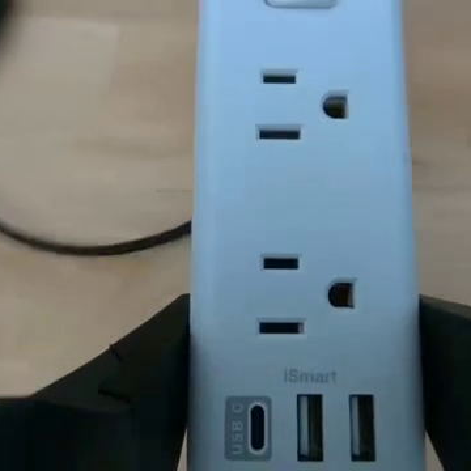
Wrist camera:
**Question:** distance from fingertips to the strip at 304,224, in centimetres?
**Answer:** 3.3cm

